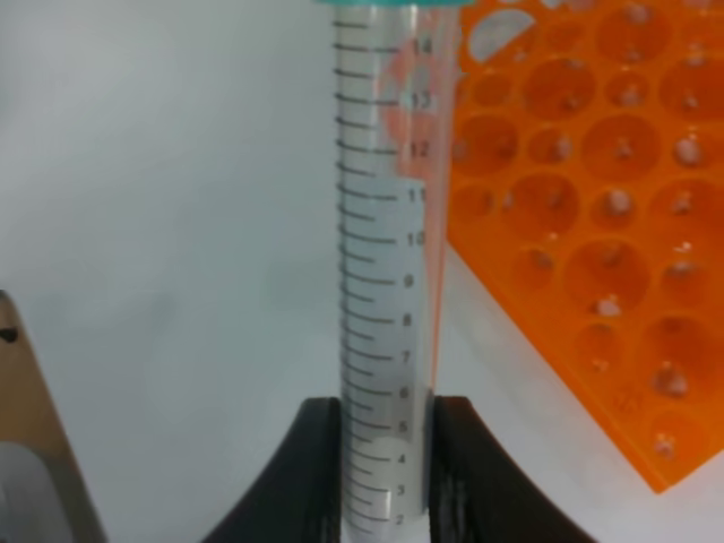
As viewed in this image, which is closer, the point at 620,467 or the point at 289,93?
the point at 620,467

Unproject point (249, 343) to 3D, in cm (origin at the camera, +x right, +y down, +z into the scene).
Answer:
(-5.7, 3.5, 34.0)

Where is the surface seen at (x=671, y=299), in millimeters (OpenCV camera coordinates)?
(108, 9, 245)

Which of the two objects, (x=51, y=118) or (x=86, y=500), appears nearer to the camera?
(x=86, y=500)

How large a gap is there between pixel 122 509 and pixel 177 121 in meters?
0.211

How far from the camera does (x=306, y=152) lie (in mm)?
365

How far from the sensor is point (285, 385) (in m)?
0.327

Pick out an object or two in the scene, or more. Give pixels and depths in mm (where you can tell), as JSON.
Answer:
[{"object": "graduated tube", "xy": [386, 273]}, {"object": "rack", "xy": [589, 226], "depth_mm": 262}]

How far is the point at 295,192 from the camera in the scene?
1.177 ft

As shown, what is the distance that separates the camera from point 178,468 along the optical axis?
331mm

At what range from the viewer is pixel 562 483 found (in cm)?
27.7

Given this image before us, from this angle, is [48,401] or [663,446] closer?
[663,446]

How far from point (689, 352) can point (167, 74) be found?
321 mm

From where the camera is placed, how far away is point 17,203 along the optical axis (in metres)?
0.416

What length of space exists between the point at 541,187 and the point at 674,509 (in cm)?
13.2

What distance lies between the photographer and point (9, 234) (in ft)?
1.349

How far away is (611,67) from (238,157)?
19.7 centimetres

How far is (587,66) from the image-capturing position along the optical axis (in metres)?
0.277
